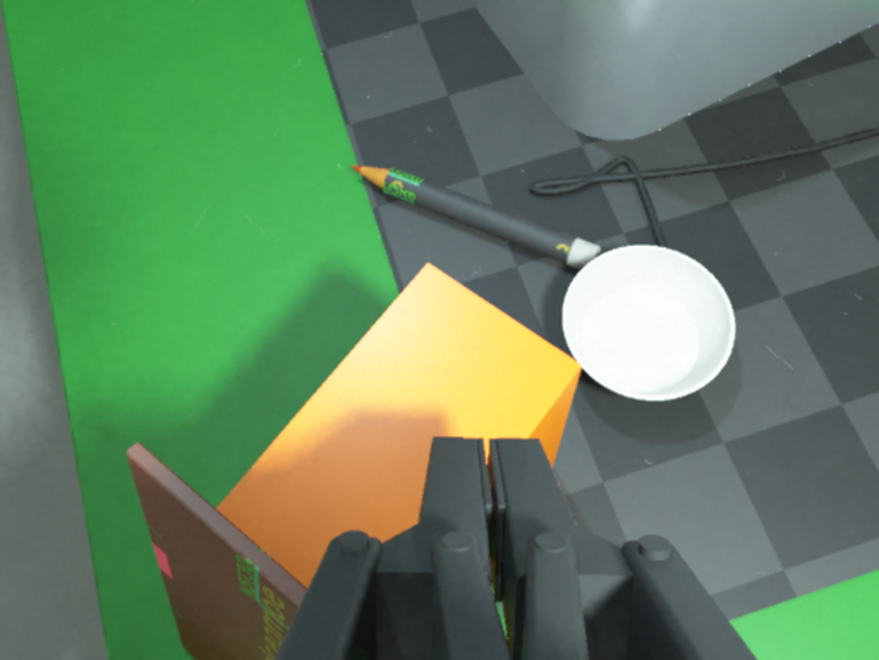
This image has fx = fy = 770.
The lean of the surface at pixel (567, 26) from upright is 0 deg.
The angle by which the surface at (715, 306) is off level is 70 deg.
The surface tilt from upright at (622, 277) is 28 deg.
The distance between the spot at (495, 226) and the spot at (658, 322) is 0.08 metres.
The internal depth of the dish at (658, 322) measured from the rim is 0.02 metres.
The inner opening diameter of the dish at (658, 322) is 0.07 metres.
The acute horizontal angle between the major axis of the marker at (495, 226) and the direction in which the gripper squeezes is 26 deg.
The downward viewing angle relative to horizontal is 66 deg.
